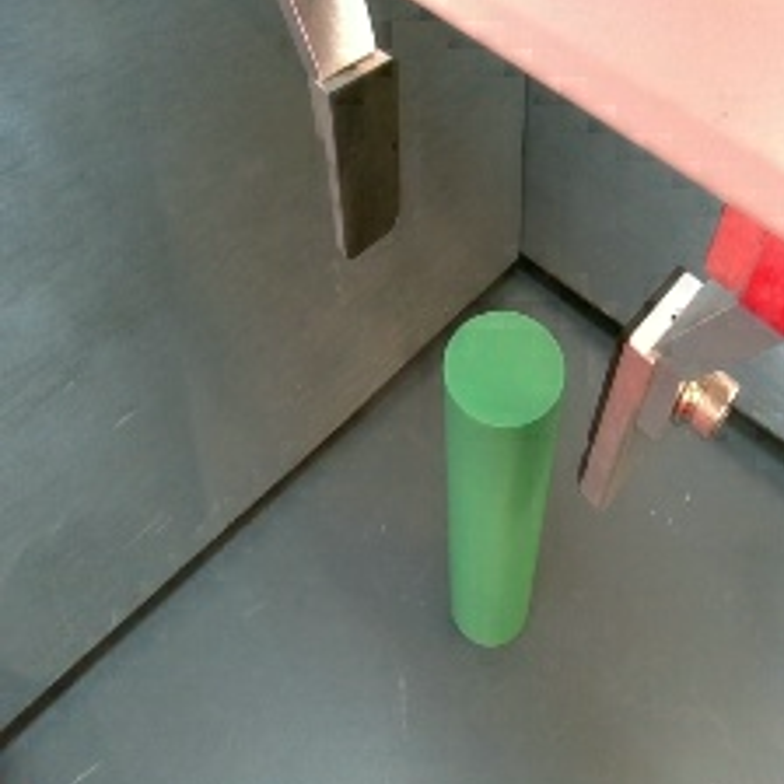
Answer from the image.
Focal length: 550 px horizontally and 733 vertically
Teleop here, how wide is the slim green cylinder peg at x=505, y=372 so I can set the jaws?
Close to 2.8 cm.
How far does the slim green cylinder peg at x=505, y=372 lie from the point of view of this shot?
The camera is 14.5 cm from the slim green cylinder peg at x=505, y=372.
